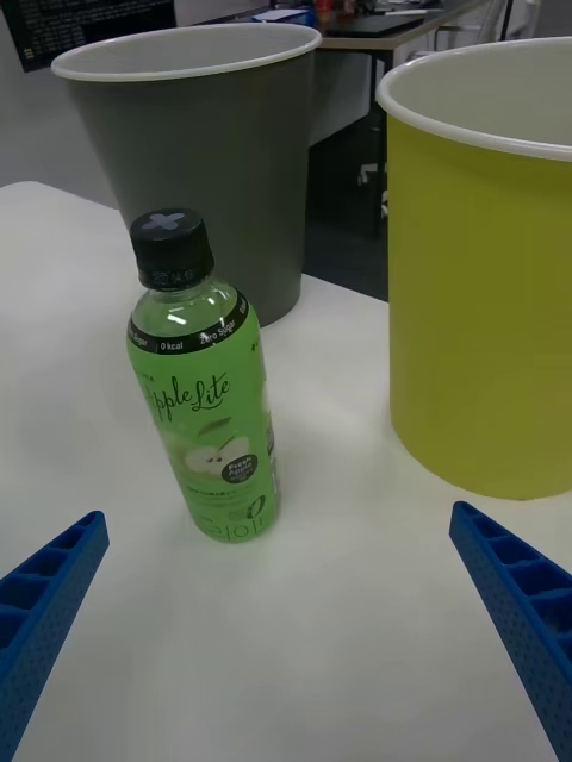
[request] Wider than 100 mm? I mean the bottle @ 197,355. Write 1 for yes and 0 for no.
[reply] 0
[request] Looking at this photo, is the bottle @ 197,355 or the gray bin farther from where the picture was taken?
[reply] the gray bin
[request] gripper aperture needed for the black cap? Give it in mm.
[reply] 29 mm
